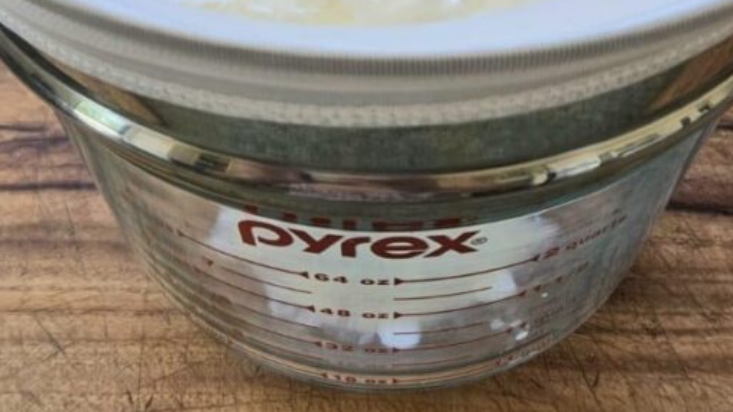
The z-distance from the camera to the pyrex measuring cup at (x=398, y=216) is 20.4 in.
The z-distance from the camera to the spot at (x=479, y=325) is 22.8 in.
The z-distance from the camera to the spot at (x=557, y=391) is 23.7 in.
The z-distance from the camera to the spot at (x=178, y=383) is 23.8 in.
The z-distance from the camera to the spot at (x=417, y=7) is 20.8 in.
